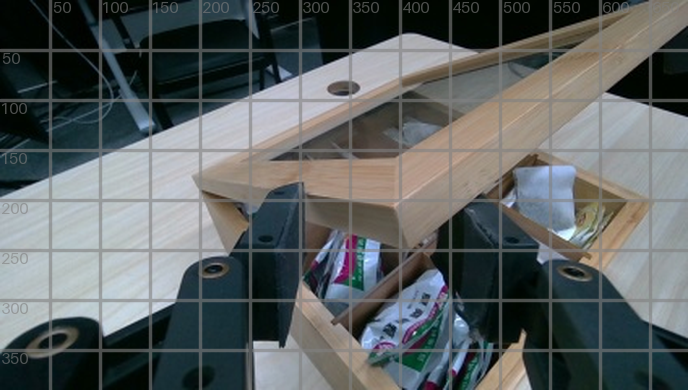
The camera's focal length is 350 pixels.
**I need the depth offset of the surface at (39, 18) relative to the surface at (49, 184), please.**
About 1239 millimetres.

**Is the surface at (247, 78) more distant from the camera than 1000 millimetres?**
Yes.

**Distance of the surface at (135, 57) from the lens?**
About 1085 millimetres.

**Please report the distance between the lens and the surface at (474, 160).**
About 88 millimetres.

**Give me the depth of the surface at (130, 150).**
About 438 millimetres.

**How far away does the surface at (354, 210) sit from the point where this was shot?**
About 91 millimetres.

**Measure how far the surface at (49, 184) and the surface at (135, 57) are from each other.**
About 863 millimetres.

